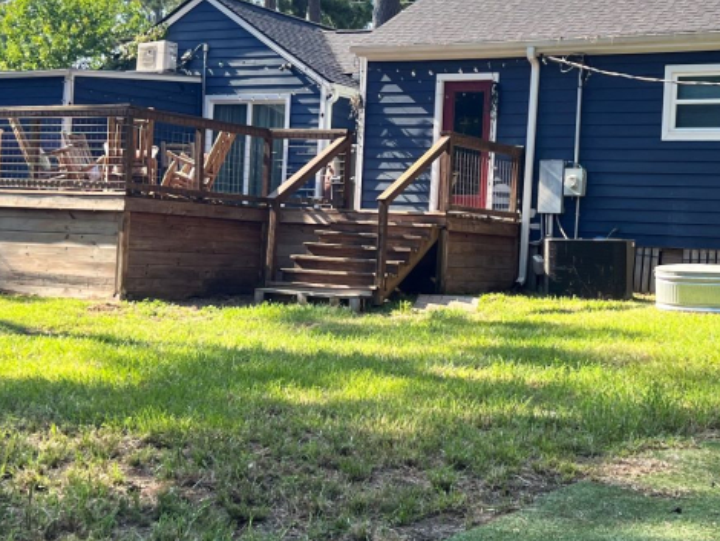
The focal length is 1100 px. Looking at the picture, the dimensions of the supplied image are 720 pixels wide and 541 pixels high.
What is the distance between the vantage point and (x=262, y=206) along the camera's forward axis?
13.1 m

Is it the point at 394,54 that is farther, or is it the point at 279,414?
the point at 394,54

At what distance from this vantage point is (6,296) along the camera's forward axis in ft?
41.5

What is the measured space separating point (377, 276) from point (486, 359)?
420 cm

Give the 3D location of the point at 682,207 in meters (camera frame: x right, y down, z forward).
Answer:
(4.01, -0.78, 13.34)

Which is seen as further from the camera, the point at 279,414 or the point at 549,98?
the point at 549,98

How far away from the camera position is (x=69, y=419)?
5526 millimetres

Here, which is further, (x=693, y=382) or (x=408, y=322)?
(x=408, y=322)

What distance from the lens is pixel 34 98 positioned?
22.0 metres

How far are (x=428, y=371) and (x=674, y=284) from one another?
5121 millimetres

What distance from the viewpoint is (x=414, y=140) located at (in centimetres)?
1551

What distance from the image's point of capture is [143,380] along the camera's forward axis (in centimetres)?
658

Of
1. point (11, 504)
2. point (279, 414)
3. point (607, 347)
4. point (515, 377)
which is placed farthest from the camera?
point (607, 347)

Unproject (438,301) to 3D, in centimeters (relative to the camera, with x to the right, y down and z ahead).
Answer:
(88, 33, 1210)

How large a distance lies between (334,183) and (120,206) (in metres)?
3.21

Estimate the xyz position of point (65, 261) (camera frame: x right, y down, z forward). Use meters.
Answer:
(-3.25, -0.11, 12.59)

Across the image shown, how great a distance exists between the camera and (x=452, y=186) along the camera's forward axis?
47.1ft

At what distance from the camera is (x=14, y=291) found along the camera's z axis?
42.7 ft

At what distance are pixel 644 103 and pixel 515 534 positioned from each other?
420 inches

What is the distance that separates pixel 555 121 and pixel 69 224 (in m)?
6.17

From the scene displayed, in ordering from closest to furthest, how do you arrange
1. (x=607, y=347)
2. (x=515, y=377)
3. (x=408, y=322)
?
1. (x=515, y=377)
2. (x=607, y=347)
3. (x=408, y=322)

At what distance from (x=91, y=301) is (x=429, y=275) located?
376 centimetres

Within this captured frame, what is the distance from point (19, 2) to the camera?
2696 centimetres
